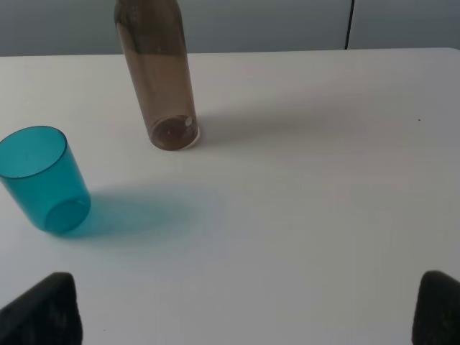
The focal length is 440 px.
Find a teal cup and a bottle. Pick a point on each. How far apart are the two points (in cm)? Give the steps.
Teal cup: at (47, 177), depth ~ 37.2 cm
Bottle: at (149, 24), depth ~ 37.9 cm
Difference in the image plane ~ 15.6 cm
Depth difference = 37.9 - 37.2 = 0.7 cm
Straight-line distance = sqrt(difference in the image plane**2 + depth difference**2) = sqrt(15.6**2 + 0.7**2) = 15.6 cm
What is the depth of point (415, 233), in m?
0.415
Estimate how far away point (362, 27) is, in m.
0.695
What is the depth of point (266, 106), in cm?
53.4
